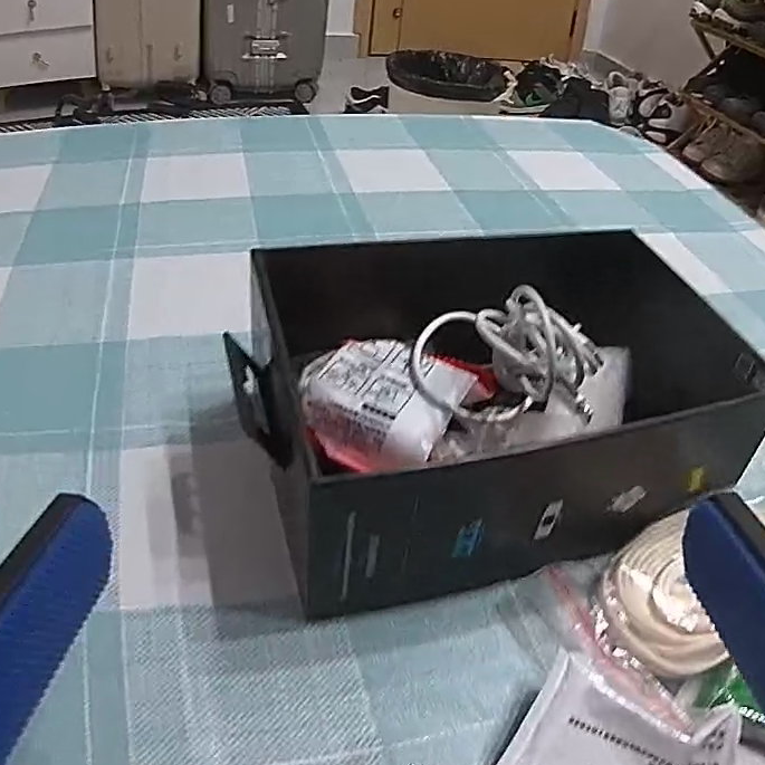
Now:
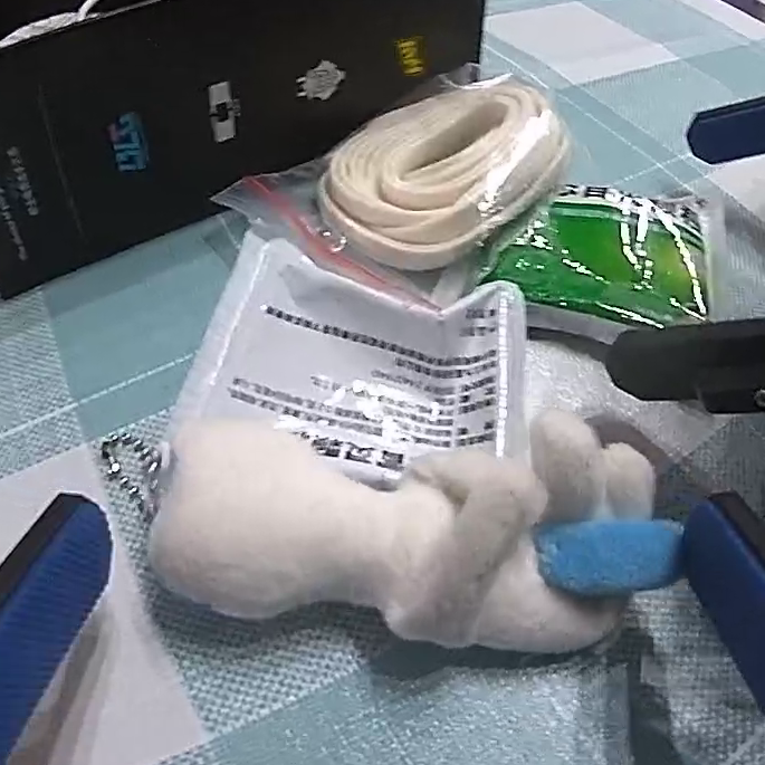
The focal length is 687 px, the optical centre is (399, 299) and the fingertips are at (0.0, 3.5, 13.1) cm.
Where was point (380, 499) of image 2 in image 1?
out of view
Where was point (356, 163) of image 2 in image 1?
[638, 578]
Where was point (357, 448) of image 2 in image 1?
out of view
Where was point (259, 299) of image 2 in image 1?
[564, 709]
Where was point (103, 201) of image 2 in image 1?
[427, 572]
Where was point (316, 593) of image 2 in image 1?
out of view
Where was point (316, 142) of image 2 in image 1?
[603, 538]
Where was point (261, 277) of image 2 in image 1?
[565, 686]
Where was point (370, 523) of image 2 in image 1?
out of view
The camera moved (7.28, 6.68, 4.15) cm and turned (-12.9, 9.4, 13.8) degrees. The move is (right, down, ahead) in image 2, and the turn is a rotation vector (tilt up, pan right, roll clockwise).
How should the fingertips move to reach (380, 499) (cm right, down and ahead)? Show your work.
Same point in image 1: out of view, so can't triangulate
Depth ≈ 11.9 cm
Right of the camera = (x - centre x) × depth / focal length = (380 - 399) × 11.9 / 687 = -0.3 cm
Down from the camera = (y - centre y) × depth / focal length = (499 - 299) × 11.9 / 687 = 3.5 cm
Offset = (right, down, depth) - fingertips = (-0.3, 3.5, 11.9) - (0.0, 3.5, 13.1) = (-0.3, 0.0, -1.2) cm
If I closed now, would that point be between the fingertips? yes
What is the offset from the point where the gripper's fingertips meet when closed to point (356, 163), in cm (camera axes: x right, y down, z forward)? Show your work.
Same point in image 1: (638, 578)
Lens distortion: too large to triangulate
Depth ≈ 20.0 cm
Right of the camera = (x - centre x) × depth / focal length = (356 - 399) × 20.0 / 687 = -1.3 cm
Down from the camera = (y - centre y) × depth / focal length = (163 - 299) × 20.0 / 687 = -4.0 cm
Offset = (right, down, depth) - fingertips = (-1.3, -4.0, 20.0) - (0.0, 3.5, 13.1) = (-1.3, -7.5, 6.9) cm
If I closed now, would that point be between the fingertips? no
